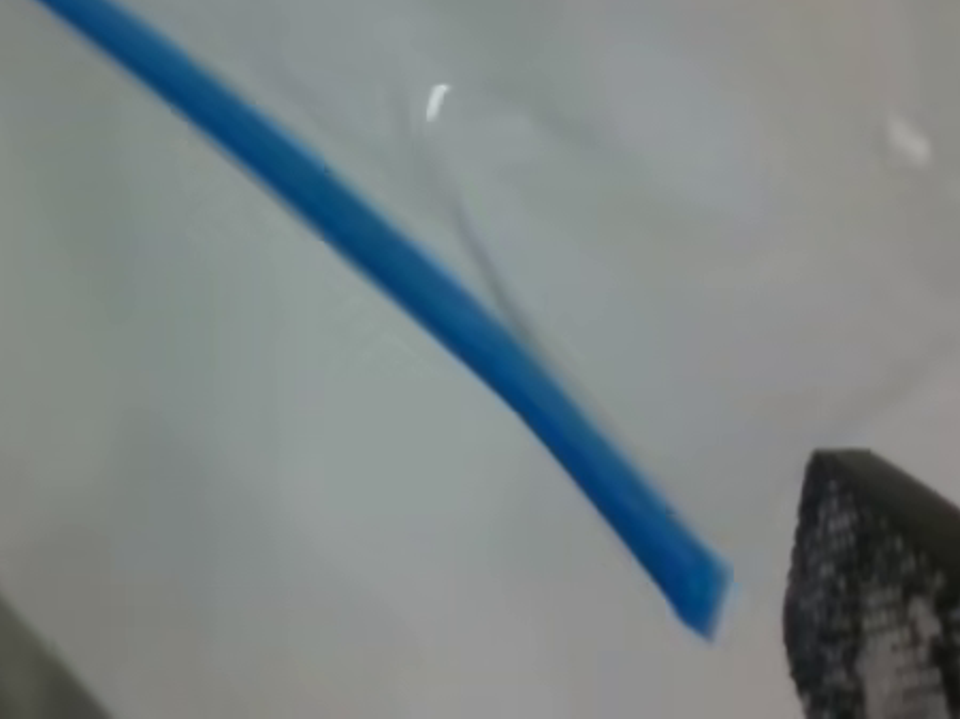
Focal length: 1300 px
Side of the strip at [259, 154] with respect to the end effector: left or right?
left
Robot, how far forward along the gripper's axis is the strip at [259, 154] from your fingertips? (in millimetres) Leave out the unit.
231
